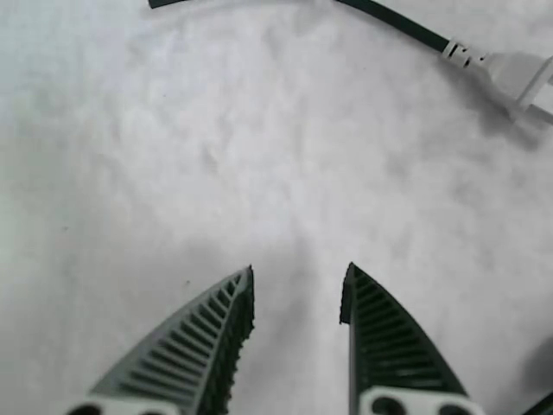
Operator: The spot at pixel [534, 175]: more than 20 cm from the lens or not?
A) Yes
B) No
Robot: B
